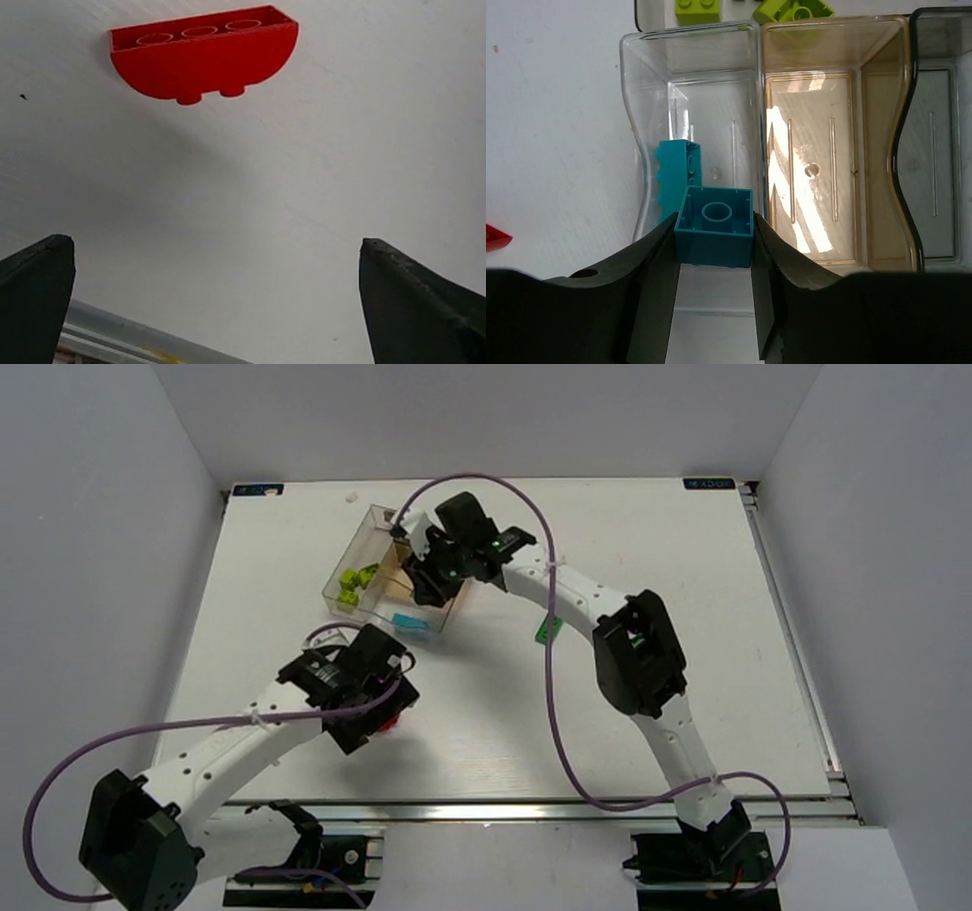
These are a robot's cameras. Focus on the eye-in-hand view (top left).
1. If I wanted my jaws lined up with the red arched brick at (x=204, y=59), how far would I slide sideways? Reply in plain English.
Relative to the jaws, the side-to-side position of the red arched brick at (x=204, y=59) is 4 millimetres to the left.
2. how far do I still have to push forward to be even with the red arched brick at (x=204, y=59)
Reply in plain English.
Depth-wise, along the approach, the red arched brick at (x=204, y=59) lies in front of the fingers by 63 millimetres.
